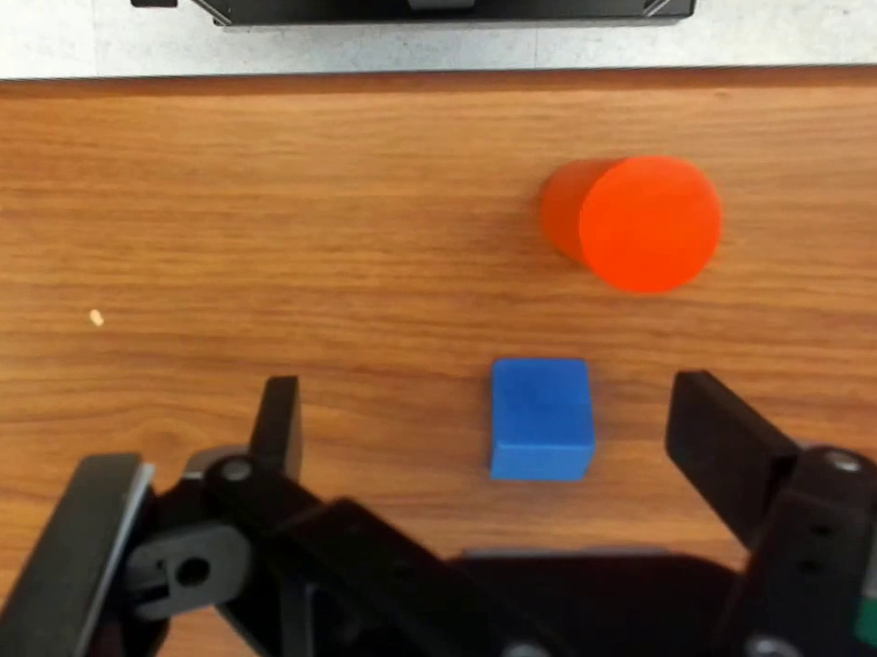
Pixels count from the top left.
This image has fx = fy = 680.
- the blue wedge how wide
- about 3.0 cm
- Estimate the camera's range to the upright red cylinder.
- about 14.7 cm
- Estimate the camera's range to the blue wedge.
- about 20.5 cm
- Checking: how far is the tabletop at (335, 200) from my camera right now?
- about 21.6 cm
